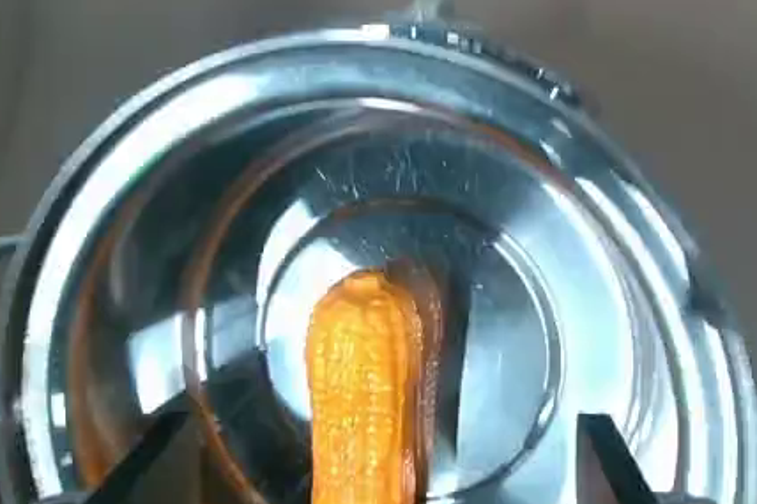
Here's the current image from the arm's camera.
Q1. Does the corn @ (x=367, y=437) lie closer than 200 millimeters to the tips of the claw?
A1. yes

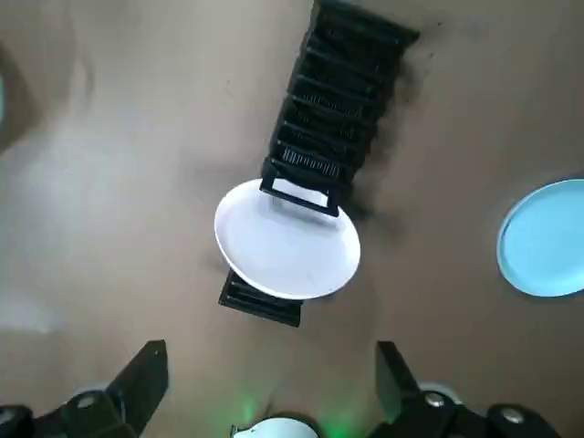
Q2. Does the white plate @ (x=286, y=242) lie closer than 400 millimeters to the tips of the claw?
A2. yes

